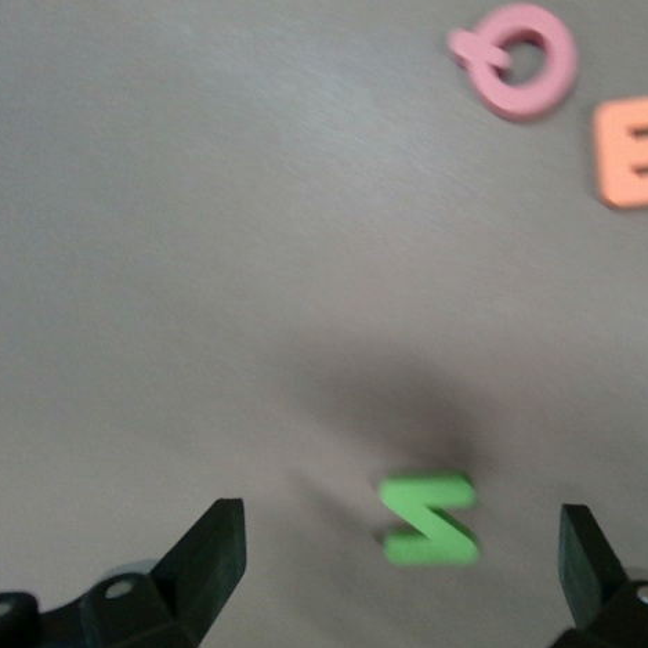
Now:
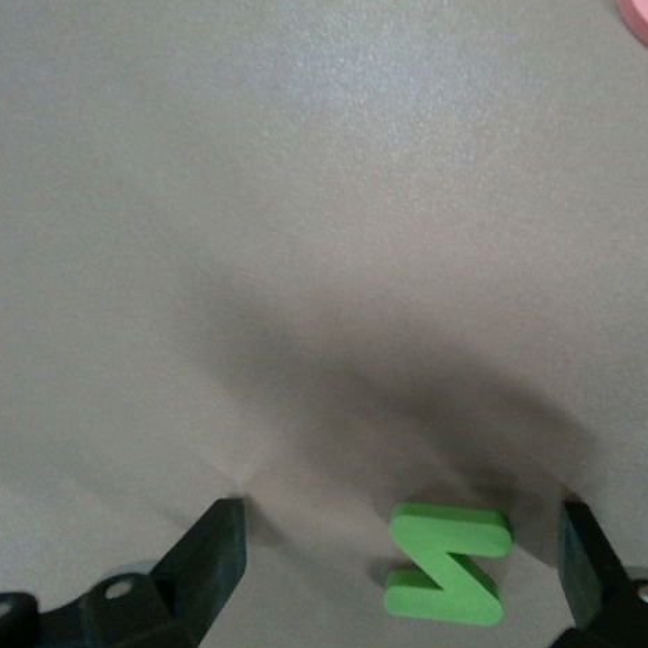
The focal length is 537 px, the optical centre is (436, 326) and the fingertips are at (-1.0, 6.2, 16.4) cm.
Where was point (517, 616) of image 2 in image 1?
[490, 554]
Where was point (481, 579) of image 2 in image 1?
[457, 526]
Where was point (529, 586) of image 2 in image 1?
[495, 527]
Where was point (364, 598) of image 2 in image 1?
[363, 548]
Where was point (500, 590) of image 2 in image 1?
[474, 534]
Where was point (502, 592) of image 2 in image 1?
[475, 535]
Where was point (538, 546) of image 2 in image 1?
[497, 495]
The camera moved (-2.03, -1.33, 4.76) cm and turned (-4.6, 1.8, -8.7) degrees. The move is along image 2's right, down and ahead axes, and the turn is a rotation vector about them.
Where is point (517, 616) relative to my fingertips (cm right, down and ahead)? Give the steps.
Match in image 1: (490, 554)
Lens distortion: small
Without the rotation = (490, 554) rotated by (4.6, -1.8, 8.7) degrees = (441, 509)
Disparity in y = 509 - 616 = -107 px
Pixels from centre = 509 - 326 = 183 px
Depth = (focal length * move down - pixels from centre * move ahead) / disparity = (537 * (-1.33) - 183 * 4.76) / (-107) = (-714.21 - 871.08) / (-107) = -1585.29 / (-107) = 14.8 cm
Right of the camera = (x - centre x) * depth / focal length = (517 - 436) * 14.8 / 537 = 2.2 cm
Down from the camera = (y - centre y) * depth / focal length = (616 - 326) * 14.8 / 537 = 8.0 cm
Offset = (right, down, depth) - fingertips = (2.2, 8.0, 14.8) - (-1.0, 6.2, 16.4) = (3.2, 1.8, -1.6) cm
If I closed now, would that point be between the fingertips? maybe
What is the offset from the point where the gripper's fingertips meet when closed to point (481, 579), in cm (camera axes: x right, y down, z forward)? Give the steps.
Match in image 1: (457, 526)
Lens distortion: small
Without the rotation = (457, 526) rotated by (4.6, -1.8, 8.7) degrees = (413, 478)
Disparity in y = 478 - 579 = -101 px
Pixels from centre = 478 - 326 = 152 px
Depth = (focal length * move down - pixels from centre * move ahead) / disparity = (537 * (-1.33) - 152 * 4.76) / (-101) = (-714.21 - 723.52) / (-101) = -1437.73 / (-101) = 14.2 cm
Right of the camera = (x - centre x) * depth / focal length = (481 - 436) * 14.2 / 537 = 1.2 cm
Down from the camera = (y - centre y) * depth / focal length = (579 - 326) * 14.2 / 537 = 6.7 cm
Offset = (right, down, depth) - fingertips = (1.2, 6.7, 14.2) - (-1.0, 6.2, 16.4) = (2.2, 0.5, -2.2) cm
If I closed now, would that point be between the fingertips? maybe
